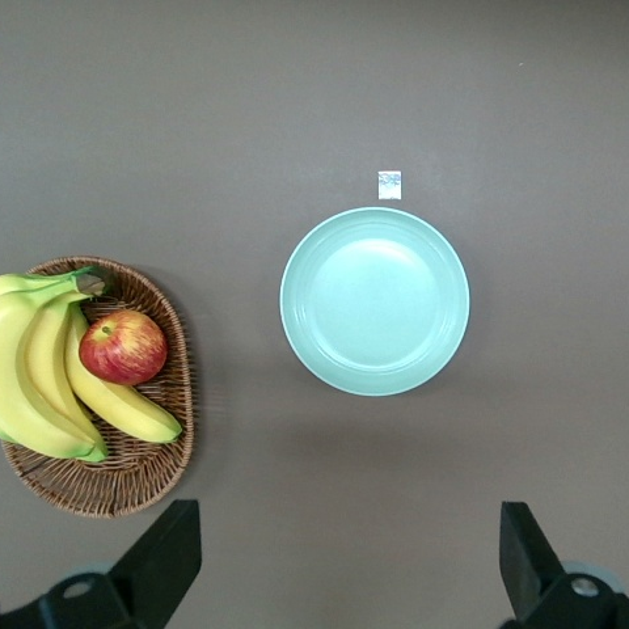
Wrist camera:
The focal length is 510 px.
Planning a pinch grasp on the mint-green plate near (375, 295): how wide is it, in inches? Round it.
Around 8 in
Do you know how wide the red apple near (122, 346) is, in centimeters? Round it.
Around 8 cm
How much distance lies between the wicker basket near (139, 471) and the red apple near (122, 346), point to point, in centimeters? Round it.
Around 16 cm
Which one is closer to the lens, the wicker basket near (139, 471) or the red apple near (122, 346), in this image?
The red apple
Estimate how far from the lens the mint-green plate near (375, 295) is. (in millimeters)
Around 548 mm
